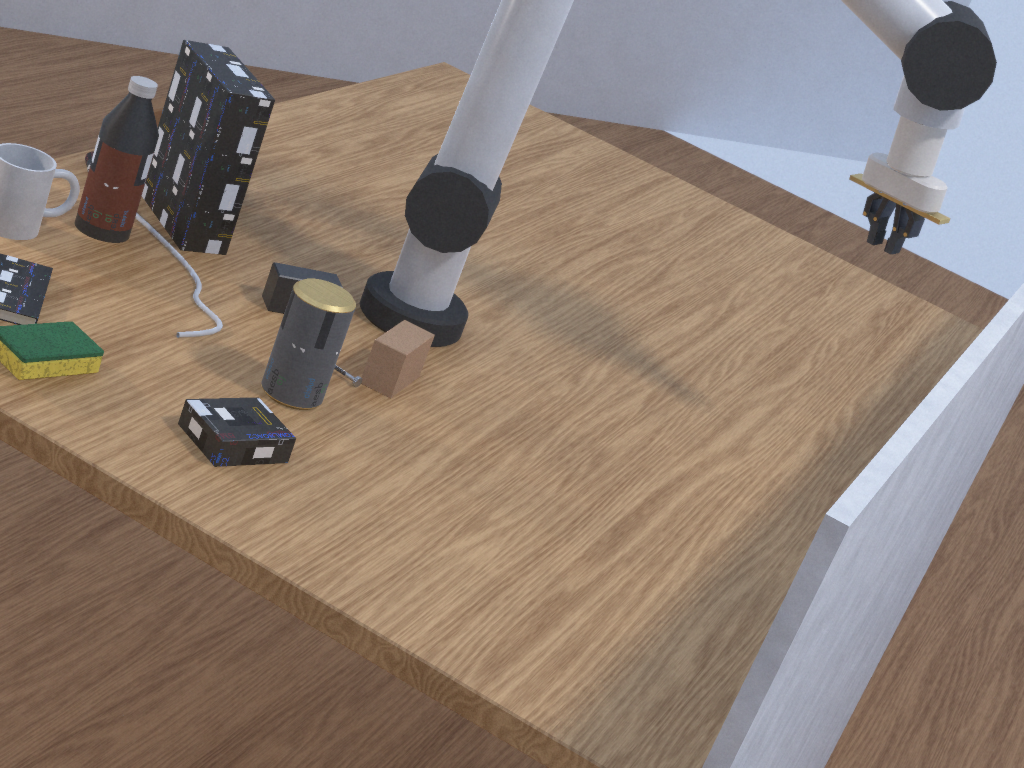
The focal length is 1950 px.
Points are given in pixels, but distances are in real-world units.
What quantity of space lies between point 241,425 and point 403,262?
43.8 centimetres

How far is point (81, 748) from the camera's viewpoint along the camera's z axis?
2746 millimetres

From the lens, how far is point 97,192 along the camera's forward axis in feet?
7.109

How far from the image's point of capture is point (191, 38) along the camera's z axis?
216.94 inches

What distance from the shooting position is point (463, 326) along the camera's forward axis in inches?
89.38

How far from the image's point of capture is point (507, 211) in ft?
8.996

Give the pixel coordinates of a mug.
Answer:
[29,190]

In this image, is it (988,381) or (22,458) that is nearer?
(988,381)

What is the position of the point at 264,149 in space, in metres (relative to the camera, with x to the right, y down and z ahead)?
(-0.333, -0.315, 2.623)

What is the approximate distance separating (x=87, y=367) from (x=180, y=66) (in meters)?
0.509

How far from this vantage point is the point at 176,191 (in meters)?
2.257

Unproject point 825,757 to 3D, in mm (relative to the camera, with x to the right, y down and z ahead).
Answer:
(511, 609, 3181)

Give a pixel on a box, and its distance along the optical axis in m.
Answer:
[397,358], 2.075 m

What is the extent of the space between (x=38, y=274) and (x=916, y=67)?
94.1 centimetres

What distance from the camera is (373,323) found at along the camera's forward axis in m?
2.243

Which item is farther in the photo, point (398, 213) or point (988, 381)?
point (398, 213)

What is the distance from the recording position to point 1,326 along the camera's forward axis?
1.877m

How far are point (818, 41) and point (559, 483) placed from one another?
4918 mm

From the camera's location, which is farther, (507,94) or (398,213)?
(398,213)
